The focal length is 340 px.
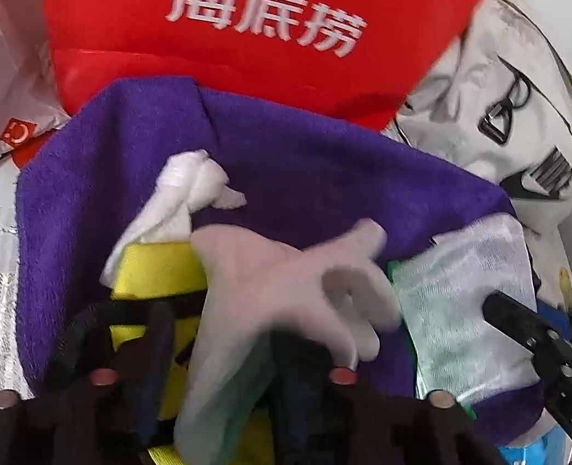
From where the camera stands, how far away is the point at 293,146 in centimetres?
20.4

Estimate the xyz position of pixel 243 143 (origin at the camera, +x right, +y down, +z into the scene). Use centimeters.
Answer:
(-2.4, -5.2, 19.0)

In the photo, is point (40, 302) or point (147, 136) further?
point (147, 136)

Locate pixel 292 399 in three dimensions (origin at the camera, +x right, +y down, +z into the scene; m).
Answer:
(0.003, 0.039, 0.072)

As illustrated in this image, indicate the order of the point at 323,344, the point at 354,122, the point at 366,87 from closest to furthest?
1. the point at 323,344
2. the point at 366,87
3. the point at 354,122

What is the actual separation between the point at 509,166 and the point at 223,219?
25.3cm

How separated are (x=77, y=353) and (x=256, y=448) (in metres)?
0.073

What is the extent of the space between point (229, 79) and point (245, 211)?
7.5 centimetres

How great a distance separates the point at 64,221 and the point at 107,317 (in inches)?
1.79

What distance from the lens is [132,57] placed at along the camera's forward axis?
14.7 centimetres

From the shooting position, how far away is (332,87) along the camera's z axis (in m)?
0.185

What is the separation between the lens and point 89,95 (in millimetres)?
161

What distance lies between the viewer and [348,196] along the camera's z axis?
0.733 feet

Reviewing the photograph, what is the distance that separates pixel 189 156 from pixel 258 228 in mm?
54

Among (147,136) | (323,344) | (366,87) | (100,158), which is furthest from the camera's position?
(366,87)

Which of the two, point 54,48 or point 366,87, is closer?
point 54,48

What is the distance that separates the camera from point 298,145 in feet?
0.670

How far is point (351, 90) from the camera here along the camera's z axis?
18.9 cm

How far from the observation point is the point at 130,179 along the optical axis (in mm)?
158

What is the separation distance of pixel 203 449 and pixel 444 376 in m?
0.154

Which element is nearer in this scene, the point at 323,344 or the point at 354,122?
the point at 323,344

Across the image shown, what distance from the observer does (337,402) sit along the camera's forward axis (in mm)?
73

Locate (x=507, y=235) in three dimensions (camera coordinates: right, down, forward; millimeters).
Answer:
(150, 2, 190)
